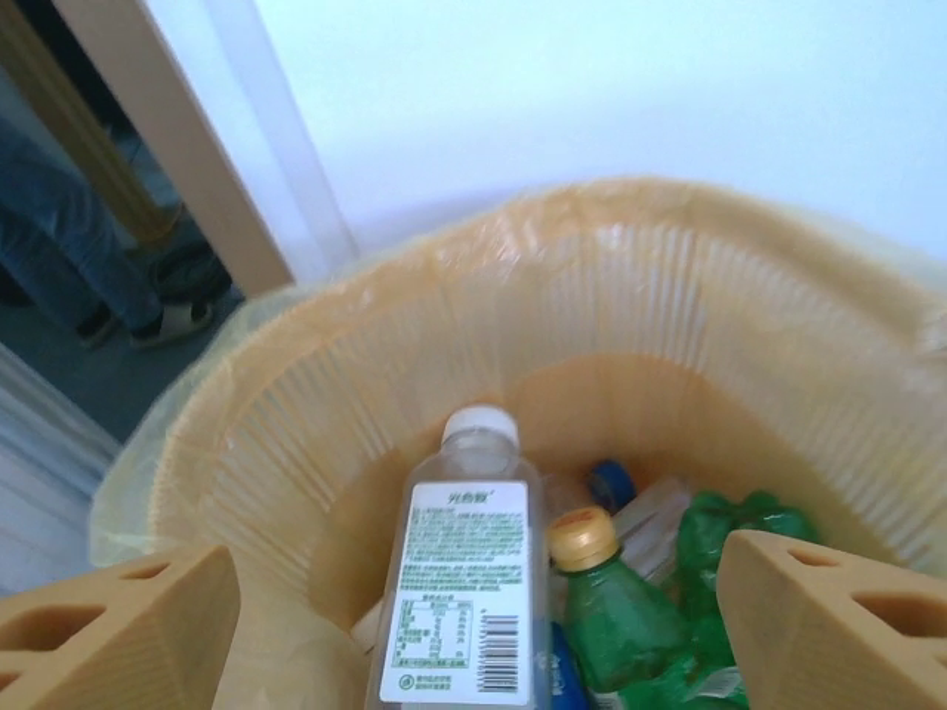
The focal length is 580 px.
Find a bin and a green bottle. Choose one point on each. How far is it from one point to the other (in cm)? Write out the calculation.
Bin: at (444, 340), depth ≈ 26.7 cm
Green bottle: at (622, 614), depth ≈ 24.6 cm
Offset across the image ≈ 14.0 cm
Depth offset = 26.7 - 24.6 = 2.1 cm
Distance = √(offset across the image² + depth offset²) = √(14.0² + 2.1²) = 14.2 cm
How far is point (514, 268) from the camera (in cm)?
25.6
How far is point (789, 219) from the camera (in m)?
0.21
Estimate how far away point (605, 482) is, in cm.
37.3
